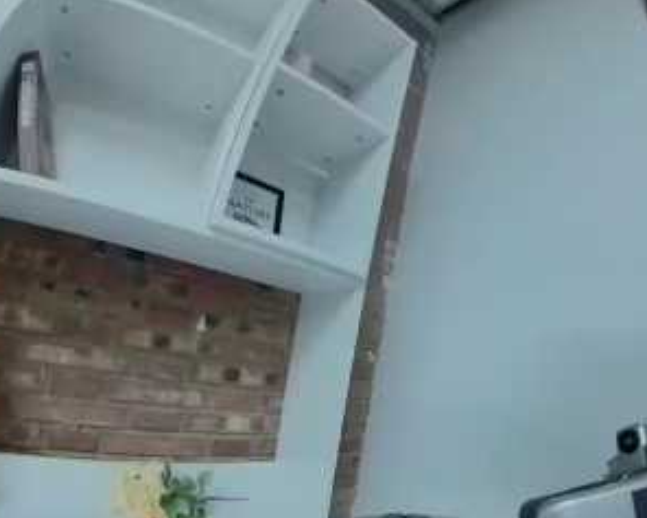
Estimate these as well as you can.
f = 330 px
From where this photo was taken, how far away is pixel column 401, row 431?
~807 mm
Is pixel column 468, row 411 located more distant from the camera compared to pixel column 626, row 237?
yes
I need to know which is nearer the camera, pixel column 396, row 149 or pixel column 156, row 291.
pixel column 156, row 291
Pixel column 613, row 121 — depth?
~609 mm
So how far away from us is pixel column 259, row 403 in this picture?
~773 mm
